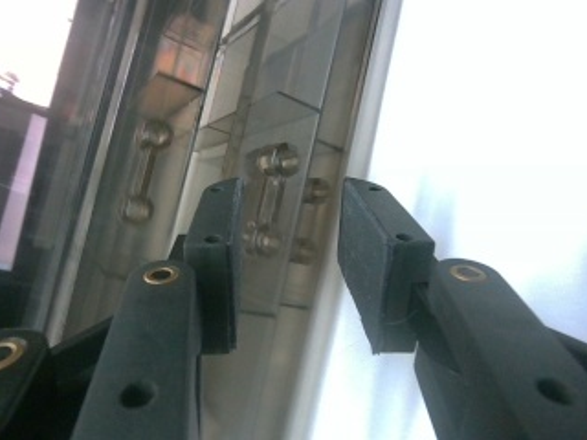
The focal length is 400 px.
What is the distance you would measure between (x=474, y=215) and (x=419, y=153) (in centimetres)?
3.5

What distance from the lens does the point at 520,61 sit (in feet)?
0.415

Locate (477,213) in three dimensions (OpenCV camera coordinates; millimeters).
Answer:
(56, -2, 126)

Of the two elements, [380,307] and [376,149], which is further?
[376,149]

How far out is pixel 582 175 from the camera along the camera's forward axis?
10.5 centimetres

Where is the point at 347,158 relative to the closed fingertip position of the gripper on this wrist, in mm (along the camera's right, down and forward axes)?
(23, -30, 74)

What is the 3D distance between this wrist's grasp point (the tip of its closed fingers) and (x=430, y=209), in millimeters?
54

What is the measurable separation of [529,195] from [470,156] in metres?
0.024

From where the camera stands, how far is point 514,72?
12.7 centimetres

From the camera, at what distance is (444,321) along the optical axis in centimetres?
6.7

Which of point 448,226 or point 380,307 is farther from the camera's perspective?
point 448,226

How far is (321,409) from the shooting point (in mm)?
161

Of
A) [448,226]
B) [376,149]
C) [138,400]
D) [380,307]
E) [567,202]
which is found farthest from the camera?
[376,149]

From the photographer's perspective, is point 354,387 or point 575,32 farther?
point 354,387

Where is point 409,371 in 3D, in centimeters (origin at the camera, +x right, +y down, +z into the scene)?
(3.8, 5.0, 13.3)

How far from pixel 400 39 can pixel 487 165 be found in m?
0.078

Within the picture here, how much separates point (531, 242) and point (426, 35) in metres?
0.095

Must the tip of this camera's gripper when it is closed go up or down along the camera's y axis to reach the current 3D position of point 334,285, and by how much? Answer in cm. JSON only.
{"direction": "down", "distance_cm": 2.6}

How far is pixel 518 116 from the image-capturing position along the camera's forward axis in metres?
0.123

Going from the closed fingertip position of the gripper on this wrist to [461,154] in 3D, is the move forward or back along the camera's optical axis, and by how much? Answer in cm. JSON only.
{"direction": "forward", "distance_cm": 2.4}

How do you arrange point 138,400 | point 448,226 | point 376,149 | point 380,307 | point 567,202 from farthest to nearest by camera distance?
point 376,149
point 448,226
point 567,202
point 380,307
point 138,400

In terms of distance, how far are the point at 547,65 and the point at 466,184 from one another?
0.130 feet

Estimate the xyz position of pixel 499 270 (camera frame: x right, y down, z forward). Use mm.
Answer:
(58, 14, 117)

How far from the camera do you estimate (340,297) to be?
6.62 inches

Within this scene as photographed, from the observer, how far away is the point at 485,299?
0.221 ft

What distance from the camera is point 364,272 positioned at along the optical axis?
89 mm

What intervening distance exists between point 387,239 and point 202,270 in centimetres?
3.6
